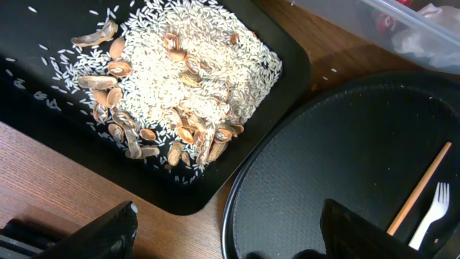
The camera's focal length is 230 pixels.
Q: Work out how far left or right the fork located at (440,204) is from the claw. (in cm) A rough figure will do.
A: 29 to the right
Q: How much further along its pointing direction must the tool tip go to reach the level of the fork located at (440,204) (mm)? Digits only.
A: 171
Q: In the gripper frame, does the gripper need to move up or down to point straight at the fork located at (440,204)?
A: down
